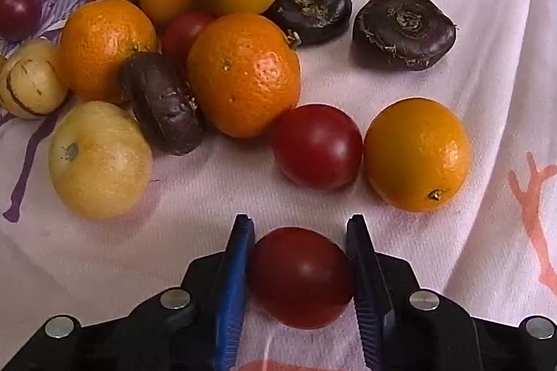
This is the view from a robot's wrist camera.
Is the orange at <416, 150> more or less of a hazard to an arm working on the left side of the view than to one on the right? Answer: less
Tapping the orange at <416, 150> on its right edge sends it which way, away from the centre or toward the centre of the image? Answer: toward the centre
